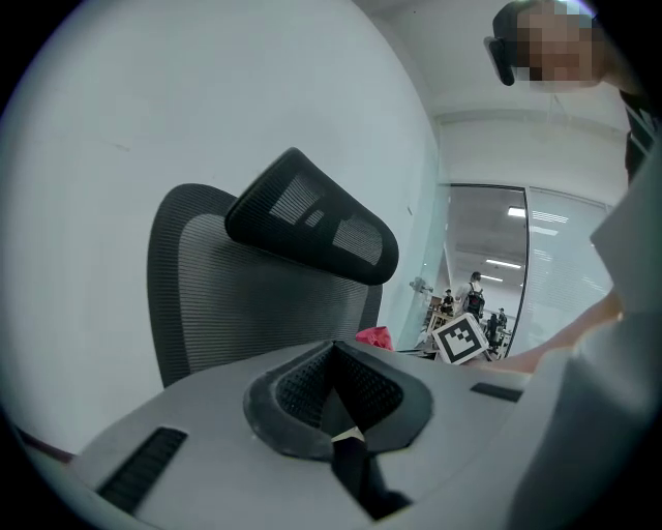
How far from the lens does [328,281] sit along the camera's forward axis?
32.5 centimetres

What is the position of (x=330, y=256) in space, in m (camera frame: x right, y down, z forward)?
(-0.003, -0.016, 0.292)

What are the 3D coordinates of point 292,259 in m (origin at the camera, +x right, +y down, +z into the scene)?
(-0.067, -0.009, 0.256)

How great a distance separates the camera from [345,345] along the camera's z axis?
9.9cm

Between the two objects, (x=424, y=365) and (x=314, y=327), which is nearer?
(x=424, y=365)

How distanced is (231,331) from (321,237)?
8.12 inches

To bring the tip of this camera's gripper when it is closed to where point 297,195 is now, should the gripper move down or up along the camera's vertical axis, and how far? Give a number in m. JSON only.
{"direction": "up", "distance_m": 0.151}

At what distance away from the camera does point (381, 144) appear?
1.833 ft

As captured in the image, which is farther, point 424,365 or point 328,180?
point 328,180

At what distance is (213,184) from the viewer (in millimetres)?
225

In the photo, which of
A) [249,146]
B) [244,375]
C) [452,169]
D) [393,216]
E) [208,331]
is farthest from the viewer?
[452,169]

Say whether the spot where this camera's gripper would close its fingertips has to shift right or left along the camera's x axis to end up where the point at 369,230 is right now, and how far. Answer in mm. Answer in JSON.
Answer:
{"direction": "right", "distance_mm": 77}

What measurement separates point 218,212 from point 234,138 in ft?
0.581

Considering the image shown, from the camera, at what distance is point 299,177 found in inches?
7.98

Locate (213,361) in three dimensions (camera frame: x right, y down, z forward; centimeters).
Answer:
(-16.7, 13.7, 16.7)

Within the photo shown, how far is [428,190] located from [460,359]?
1.306 metres

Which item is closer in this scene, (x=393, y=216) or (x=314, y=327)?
(x=314, y=327)

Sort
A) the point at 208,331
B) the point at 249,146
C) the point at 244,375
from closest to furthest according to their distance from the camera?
the point at 244,375
the point at 208,331
the point at 249,146

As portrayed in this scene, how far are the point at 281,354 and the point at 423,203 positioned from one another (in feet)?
4.131

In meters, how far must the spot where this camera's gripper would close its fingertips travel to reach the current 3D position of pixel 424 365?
0.060

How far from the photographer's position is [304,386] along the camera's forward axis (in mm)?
74

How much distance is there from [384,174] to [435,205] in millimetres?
835

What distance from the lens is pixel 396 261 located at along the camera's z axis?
13.98 inches

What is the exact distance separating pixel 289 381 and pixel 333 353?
0.134 feet

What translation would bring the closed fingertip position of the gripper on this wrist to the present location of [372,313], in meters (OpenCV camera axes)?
(0.112, 0.089, 0.328)

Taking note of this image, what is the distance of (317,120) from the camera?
0.342 m

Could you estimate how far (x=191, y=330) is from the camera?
156mm
